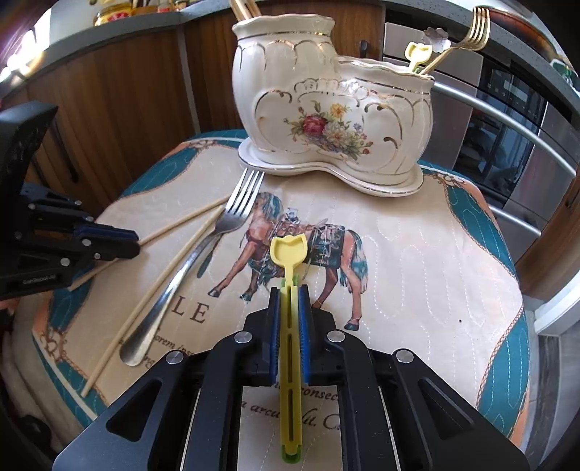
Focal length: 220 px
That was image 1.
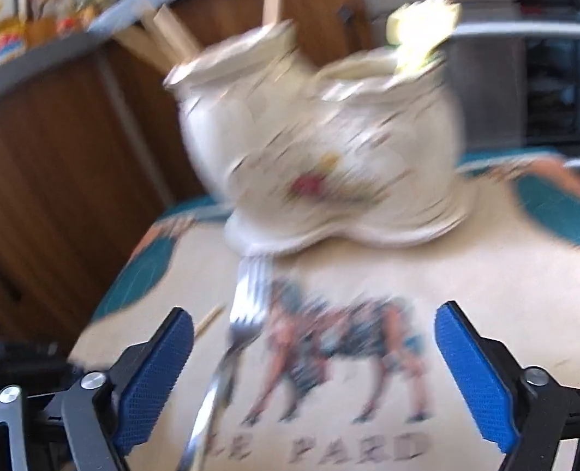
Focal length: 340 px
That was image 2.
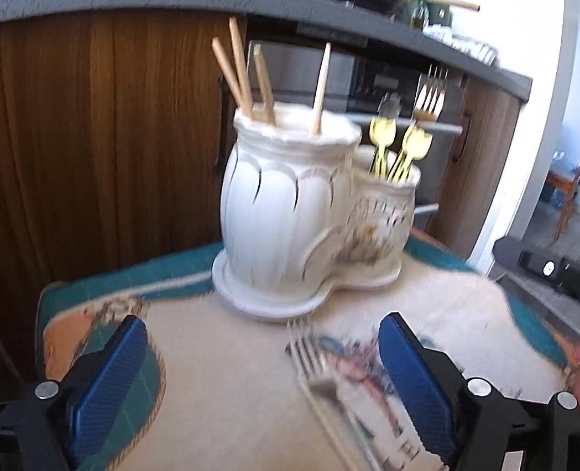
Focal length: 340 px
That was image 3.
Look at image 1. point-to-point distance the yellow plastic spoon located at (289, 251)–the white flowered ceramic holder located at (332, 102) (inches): 4.4
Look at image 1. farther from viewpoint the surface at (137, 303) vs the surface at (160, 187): surface at (160, 187)
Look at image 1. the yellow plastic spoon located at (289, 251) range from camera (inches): 5.9
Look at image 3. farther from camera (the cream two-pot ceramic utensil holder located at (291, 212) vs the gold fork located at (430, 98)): gold fork
